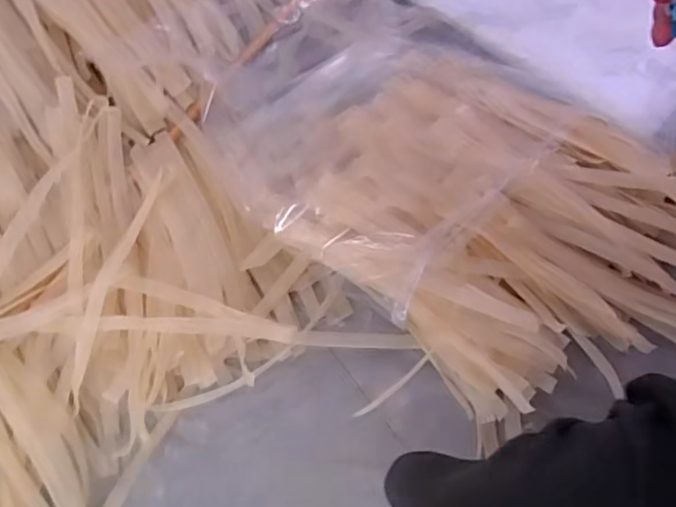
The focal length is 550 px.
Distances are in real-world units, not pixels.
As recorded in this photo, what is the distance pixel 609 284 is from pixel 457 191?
0.21 meters

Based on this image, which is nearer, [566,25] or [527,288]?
[527,288]

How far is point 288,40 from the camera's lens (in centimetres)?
76.1

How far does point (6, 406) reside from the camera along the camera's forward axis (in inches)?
23.25

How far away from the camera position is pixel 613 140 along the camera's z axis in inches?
26.37

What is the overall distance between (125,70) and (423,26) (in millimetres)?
392

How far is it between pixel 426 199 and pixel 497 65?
225 mm

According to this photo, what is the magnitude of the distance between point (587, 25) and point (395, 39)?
0.26 meters

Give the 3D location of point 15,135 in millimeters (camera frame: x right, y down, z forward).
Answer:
(-386, -141, 676)

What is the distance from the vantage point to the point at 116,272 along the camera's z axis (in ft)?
2.02

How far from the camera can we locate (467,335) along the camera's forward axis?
1.982 feet

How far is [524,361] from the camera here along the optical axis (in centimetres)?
59.5

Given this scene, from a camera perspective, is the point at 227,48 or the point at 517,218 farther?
the point at 227,48

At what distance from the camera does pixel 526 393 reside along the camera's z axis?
59.2cm

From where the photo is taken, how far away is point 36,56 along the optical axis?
2.255 feet

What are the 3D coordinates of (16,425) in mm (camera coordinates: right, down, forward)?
(-336, 180, 588)

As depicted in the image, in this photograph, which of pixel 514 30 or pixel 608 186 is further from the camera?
pixel 514 30

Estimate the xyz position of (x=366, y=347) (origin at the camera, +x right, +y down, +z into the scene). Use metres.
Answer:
(0.034, 0.109, 0.637)

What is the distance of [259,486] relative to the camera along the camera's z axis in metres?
0.62

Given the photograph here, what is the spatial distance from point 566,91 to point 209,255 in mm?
487

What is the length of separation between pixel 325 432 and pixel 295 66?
471mm
